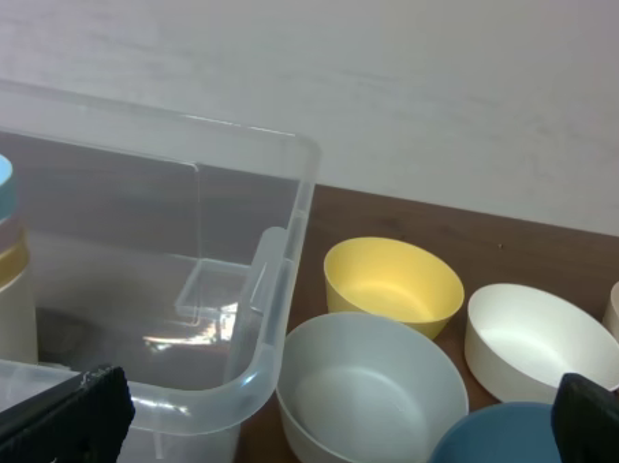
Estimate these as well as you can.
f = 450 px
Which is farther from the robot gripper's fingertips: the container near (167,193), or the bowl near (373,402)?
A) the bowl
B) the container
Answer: B) the container
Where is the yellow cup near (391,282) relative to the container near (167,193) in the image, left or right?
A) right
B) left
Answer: A) right
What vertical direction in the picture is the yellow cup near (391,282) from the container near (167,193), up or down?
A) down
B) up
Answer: A) down
